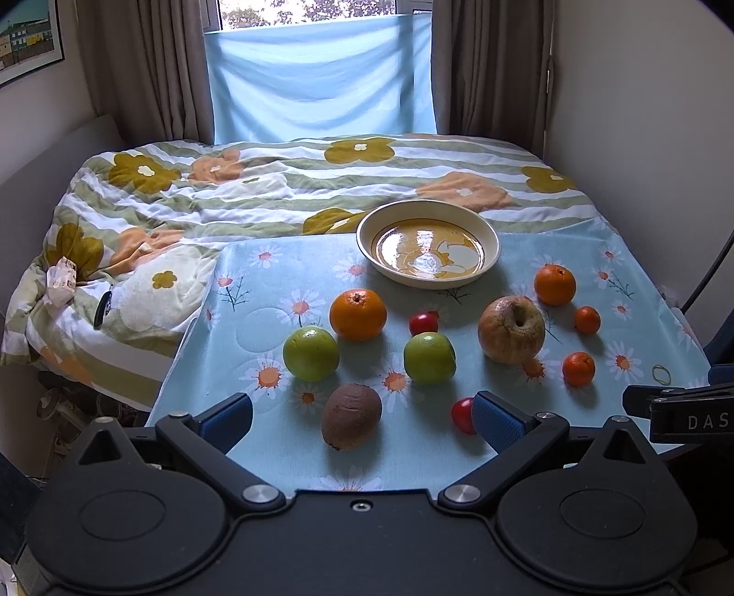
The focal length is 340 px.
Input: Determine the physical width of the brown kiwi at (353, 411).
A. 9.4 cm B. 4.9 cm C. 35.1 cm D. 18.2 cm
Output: B
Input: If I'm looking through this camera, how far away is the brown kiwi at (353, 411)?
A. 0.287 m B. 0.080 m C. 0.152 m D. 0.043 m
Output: A
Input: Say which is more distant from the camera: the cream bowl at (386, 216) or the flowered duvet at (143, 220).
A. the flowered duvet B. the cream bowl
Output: A
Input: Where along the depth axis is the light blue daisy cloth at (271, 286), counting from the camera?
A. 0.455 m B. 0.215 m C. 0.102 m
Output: A
